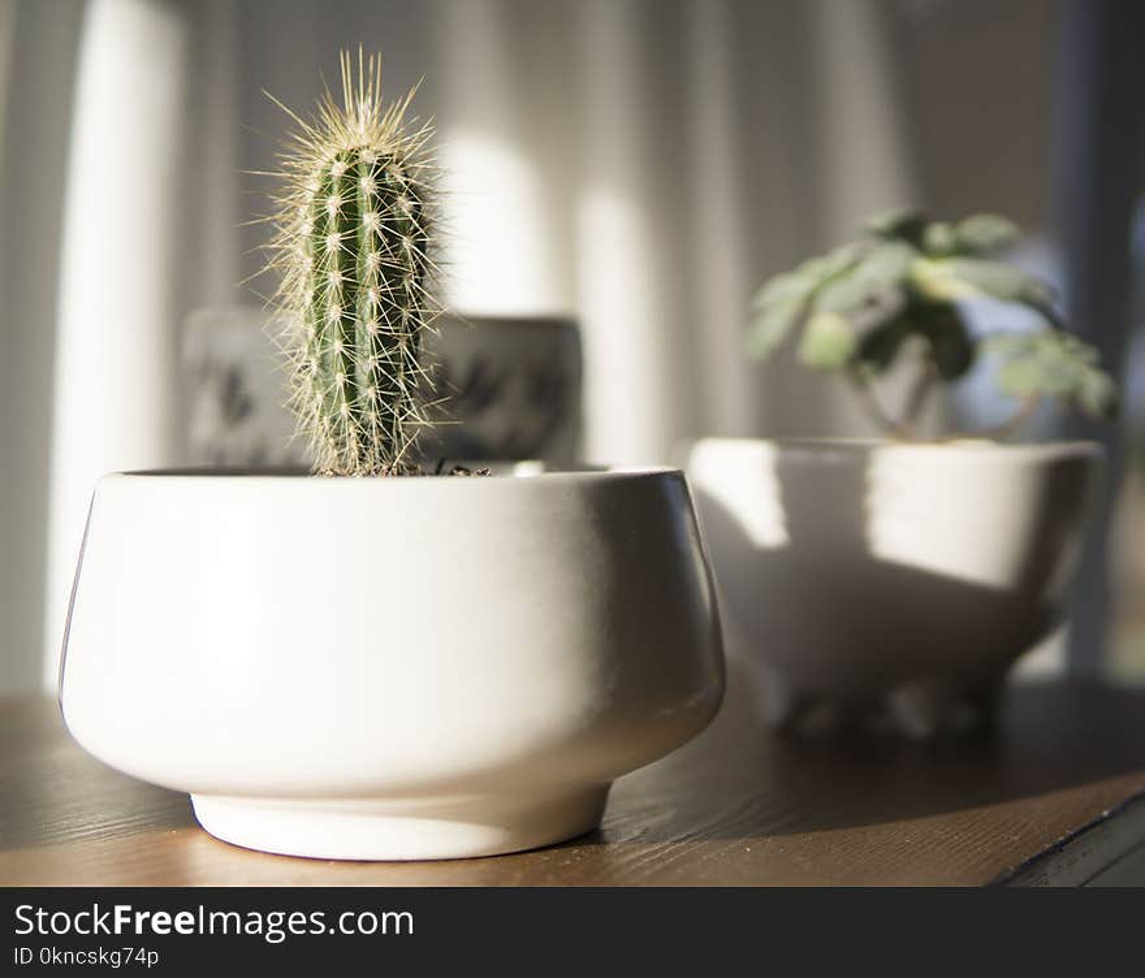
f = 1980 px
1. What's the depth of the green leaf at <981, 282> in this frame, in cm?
Around 59.4cm
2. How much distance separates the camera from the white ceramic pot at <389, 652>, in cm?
Around 40.5cm
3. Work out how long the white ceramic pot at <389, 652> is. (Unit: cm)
Around 13.6cm
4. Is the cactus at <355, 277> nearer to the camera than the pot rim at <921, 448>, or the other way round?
The cactus
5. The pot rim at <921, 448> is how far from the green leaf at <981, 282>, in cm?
Around 5.7cm
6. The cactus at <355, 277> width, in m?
Around 0.037m
